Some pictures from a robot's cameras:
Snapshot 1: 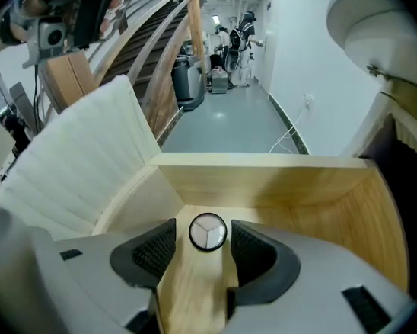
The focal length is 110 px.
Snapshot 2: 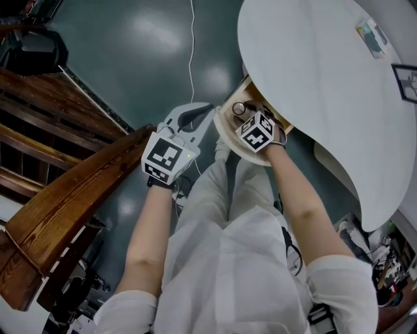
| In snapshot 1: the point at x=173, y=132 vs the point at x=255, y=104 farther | The point at x=255, y=104. |
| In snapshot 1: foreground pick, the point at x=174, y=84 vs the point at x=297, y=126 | The point at x=297, y=126. |
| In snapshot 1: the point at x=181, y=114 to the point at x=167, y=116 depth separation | 30.4 centimetres. |
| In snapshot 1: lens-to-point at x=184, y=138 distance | 110.1 centimetres. |
